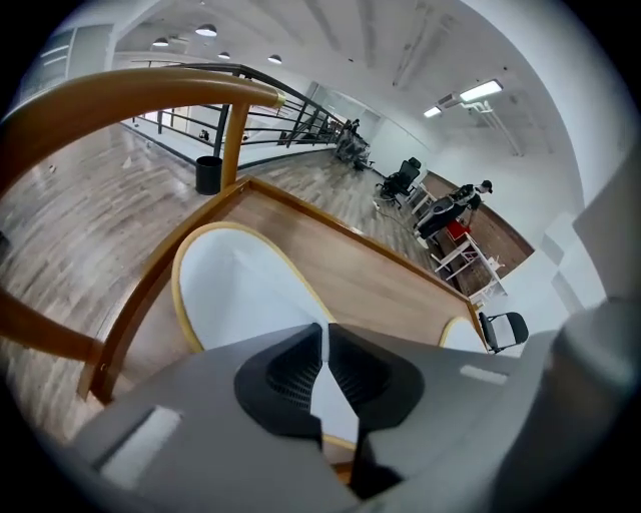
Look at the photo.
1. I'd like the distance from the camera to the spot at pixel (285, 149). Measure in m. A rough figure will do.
I'd say 2.31 meters.
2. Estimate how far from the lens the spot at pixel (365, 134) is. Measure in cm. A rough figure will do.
508 centimeters, roughly.
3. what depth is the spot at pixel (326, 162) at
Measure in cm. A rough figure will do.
I'd say 311 centimeters.
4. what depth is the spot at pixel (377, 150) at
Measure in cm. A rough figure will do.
Maybe 504 centimeters.
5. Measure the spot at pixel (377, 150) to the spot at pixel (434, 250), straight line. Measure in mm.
Somewhere around 4560 millimeters.
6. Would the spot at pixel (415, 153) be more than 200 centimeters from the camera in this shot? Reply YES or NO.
YES
